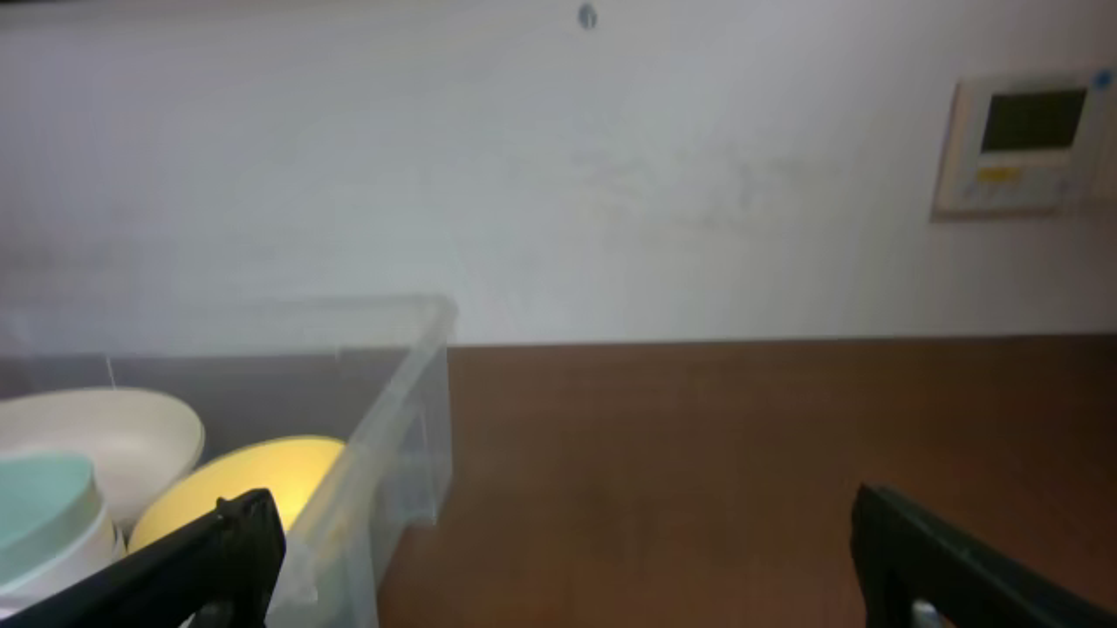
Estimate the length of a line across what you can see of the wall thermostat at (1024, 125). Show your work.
Real span ≈ 12.7 cm
Edges: (1022, 77), (1028, 211)
Apparent span = √((1028 - 1022)² + (211 - 77)²) = 134 px
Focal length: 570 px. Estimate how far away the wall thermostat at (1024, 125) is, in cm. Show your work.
Depth = focal length · real span / apparent span = 570 · 12.7 / 134 = 54.0 cm
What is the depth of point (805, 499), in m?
0.388
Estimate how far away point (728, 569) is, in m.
0.336
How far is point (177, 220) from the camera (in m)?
0.638
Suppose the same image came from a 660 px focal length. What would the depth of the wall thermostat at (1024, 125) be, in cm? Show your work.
Depth = focal length · real span / apparent span = 660 · 12.7 / 134 = 62.6 cm
